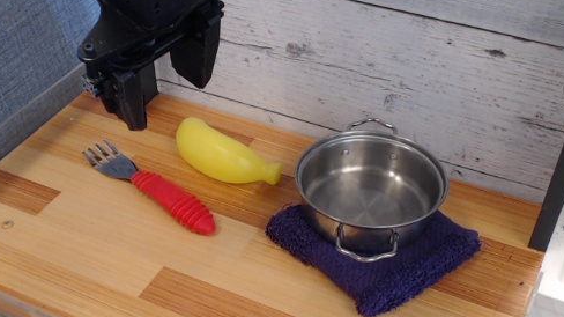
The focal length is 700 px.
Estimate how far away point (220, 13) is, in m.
0.408
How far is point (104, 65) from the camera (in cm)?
37.2
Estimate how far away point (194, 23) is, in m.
0.407
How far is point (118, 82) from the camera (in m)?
0.373
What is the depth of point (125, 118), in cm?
40.0
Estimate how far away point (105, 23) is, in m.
0.371
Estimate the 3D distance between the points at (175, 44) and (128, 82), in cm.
4.6
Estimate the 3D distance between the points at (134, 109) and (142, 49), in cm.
3.3
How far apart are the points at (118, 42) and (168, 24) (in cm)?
2.9
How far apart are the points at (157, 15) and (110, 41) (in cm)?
2.8
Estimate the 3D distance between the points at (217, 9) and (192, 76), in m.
0.046
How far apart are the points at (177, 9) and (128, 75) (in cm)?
4.4
